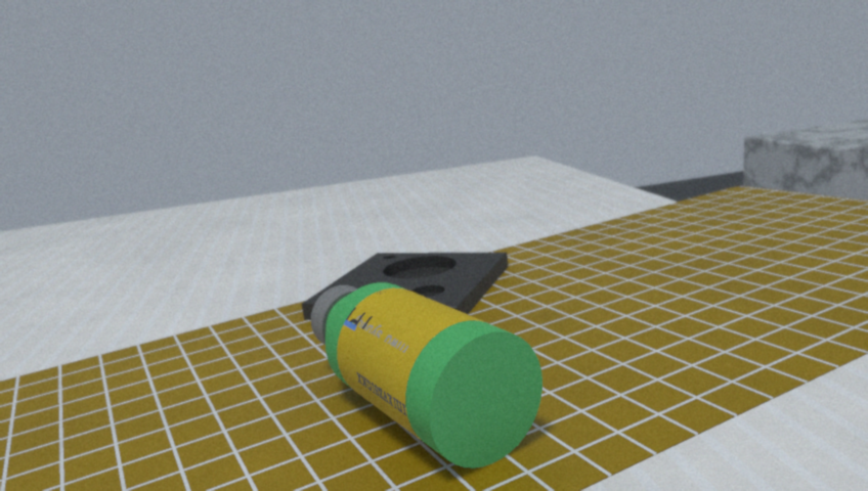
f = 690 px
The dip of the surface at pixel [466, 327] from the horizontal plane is 1 deg.
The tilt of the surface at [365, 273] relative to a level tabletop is 0 deg.
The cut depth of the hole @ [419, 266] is 0.8 cm.
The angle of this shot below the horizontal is 15 deg.
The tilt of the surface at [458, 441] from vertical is 0 deg.
